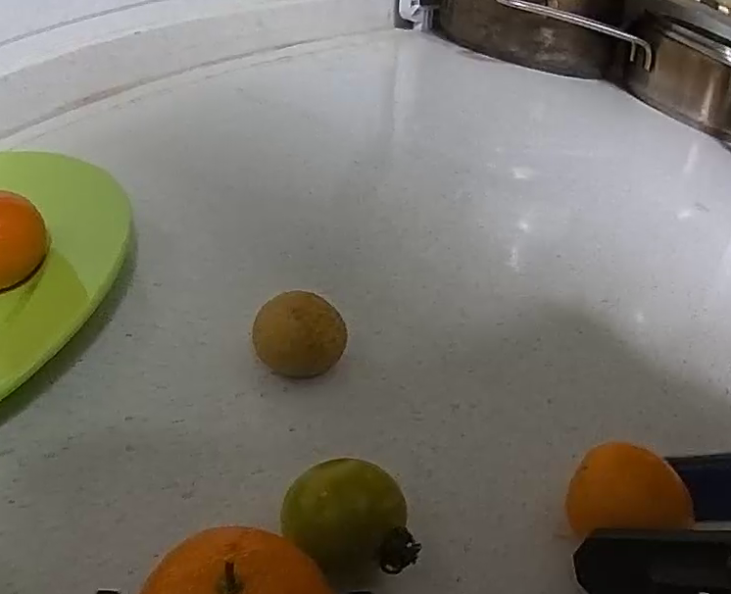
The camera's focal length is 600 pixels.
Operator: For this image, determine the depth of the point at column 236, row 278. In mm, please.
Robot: 222 mm
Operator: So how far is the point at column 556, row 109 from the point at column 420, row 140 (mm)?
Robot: 174 mm
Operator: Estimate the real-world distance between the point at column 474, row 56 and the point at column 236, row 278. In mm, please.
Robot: 450 mm
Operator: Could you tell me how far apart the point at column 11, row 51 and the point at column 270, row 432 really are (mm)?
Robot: 339 mm
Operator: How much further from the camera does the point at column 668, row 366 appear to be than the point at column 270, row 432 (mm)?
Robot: 49 mm
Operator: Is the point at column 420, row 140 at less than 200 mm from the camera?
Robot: no
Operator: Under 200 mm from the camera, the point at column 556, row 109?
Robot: no
